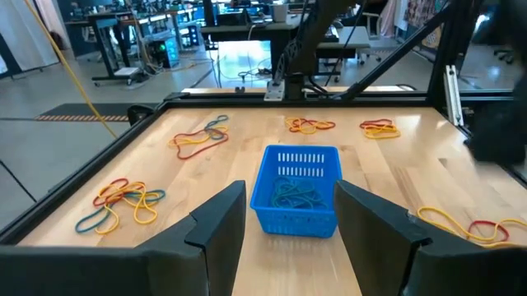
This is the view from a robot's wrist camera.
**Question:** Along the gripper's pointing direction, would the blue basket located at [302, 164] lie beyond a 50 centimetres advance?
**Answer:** no

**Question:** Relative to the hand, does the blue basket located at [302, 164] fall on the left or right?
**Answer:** Easy: right.

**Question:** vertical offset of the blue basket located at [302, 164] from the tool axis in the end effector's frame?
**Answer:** It's 11.6 centimetres down.

